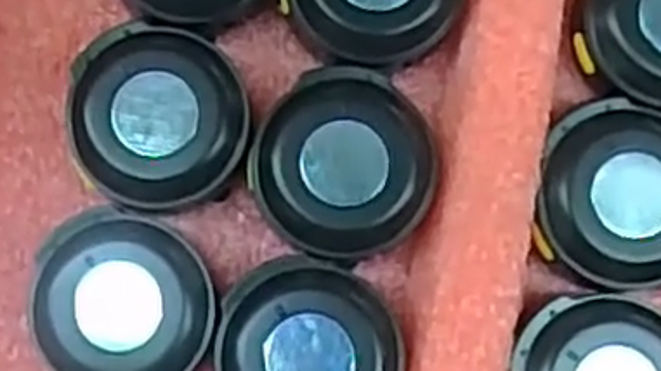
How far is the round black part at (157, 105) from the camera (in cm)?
17.9
